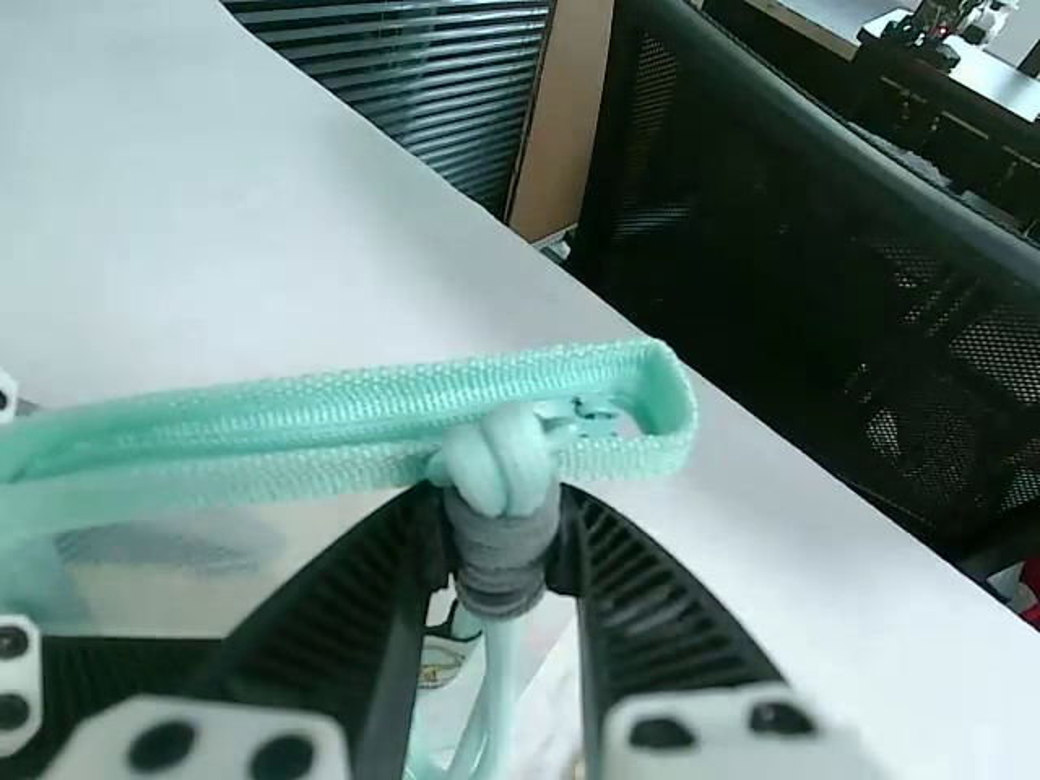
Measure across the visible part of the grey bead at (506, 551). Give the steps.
Real size ≈ 1.5 cm
Endpoints: (457, 555), (549, 549)
Size in pixels = √((549 - 457)² + (555 - 549)²) = 92 px
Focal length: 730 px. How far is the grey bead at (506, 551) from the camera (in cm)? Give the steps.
Distance = focal length × real size / size in pixels = 730 × 1.5 / 92 = 11.9 cm
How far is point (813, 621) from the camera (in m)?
0.39
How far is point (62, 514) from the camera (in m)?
0.13
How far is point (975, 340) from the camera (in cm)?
42.2
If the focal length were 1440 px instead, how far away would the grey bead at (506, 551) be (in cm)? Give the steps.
Distance = focal length × real size / size in pixels = 1440 × 1.5 / 92 = 23.5 cm
